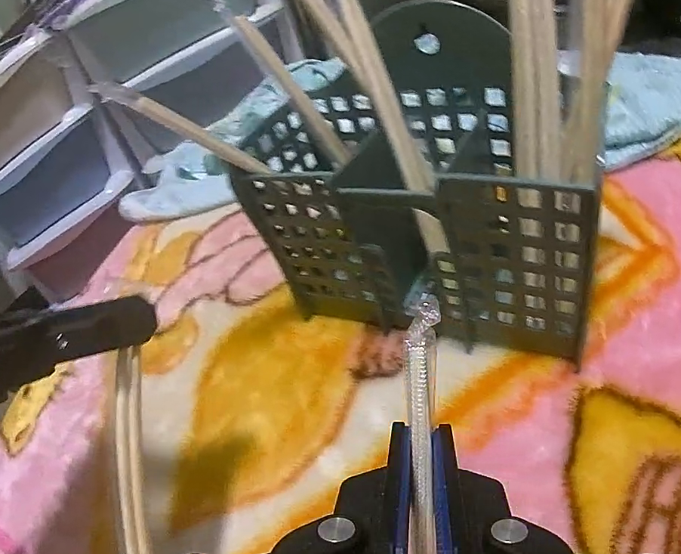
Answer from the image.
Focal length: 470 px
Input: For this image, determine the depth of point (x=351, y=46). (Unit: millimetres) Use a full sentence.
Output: The distance from the camera to point (x=351, y=46) is 213 millimetres.
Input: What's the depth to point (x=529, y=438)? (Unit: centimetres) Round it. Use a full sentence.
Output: From where the picture was taken, point (x=529, y=438) is about 19 centimetres away.
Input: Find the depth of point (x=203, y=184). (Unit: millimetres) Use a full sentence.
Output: Point (x=203, y=184) has a depth from the camera of 488 millimetres.
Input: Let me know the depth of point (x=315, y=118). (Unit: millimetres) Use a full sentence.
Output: The z-distance from the camera to point (x=315, y=118) is 261 millimetres.
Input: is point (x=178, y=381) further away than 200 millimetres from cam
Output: yes
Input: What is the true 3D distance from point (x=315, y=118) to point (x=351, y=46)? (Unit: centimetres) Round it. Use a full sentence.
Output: Measured in 3D, the distance from point (x=315, y=118) to point (x=351, y=46) is 6 centimetres.
